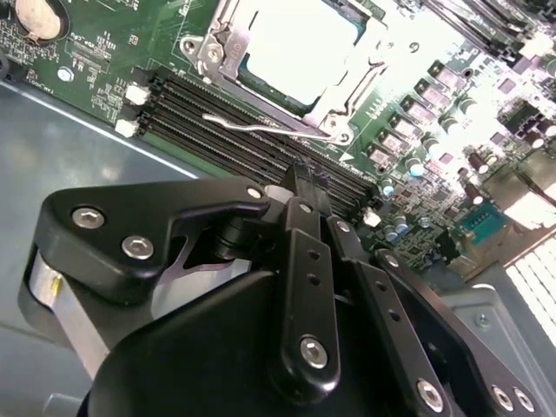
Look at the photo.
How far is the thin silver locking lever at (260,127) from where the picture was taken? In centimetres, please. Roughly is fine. 19 centimetres.
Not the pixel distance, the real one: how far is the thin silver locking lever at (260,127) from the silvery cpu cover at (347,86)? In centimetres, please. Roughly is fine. About 5 centimetres apart.
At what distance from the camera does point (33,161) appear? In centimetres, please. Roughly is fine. The camera is 18 centimetres from point (33,161).
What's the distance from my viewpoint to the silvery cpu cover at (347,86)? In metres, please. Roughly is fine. The silvery cpu cover at (347,86) sits about 0.17 metres away.
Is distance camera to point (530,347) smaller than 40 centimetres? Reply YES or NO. YES
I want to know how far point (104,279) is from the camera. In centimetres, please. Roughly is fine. Its depth is about 7 centimetres.
